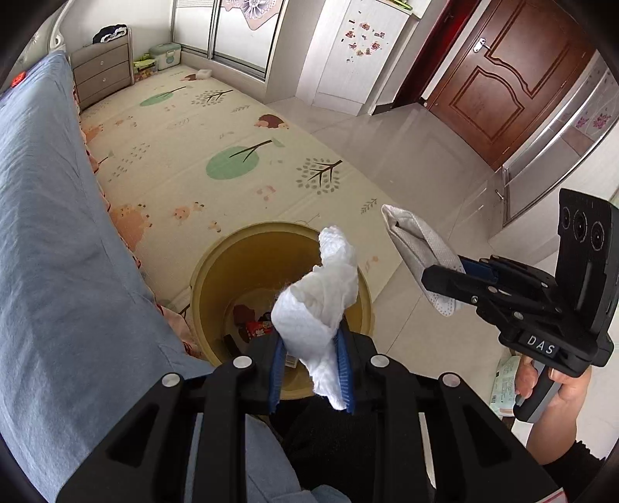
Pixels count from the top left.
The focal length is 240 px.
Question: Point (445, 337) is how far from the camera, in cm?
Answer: 73.7

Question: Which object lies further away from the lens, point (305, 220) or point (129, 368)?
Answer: point (305, 220)

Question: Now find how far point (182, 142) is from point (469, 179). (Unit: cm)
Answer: 172.0

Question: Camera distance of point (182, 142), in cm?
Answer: 77.1

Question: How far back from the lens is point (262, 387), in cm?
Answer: 7.0

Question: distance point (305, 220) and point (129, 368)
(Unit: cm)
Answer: 68.5

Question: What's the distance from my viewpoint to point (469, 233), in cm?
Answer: 103.9

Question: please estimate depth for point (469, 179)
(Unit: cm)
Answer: 132.8

